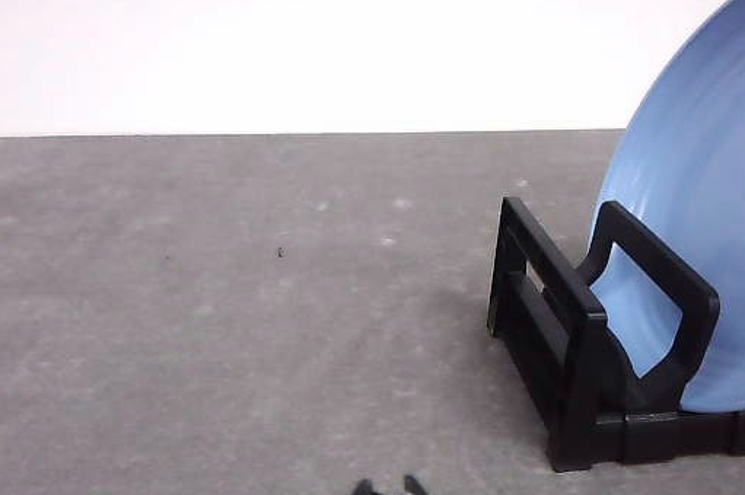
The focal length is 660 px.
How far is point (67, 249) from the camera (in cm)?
46.3
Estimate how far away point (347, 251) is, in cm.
46.6
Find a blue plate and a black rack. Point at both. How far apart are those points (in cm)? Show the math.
Blue plate: pixel (723, 165), depth ~ 33.3 cm
Black rack: pixel (607, 414), depth ~ 28.5 cm
Difference in the image plane ~ 14.0 cm
Depth difference = 33.3 - 28.5 = 4.8 cm
Distance = sqrt(difference in the image plane**2 + depth difference**2) = sqrt(14.0**2 + 4.8**2) = 14.8 cm
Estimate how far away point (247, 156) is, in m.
0.63
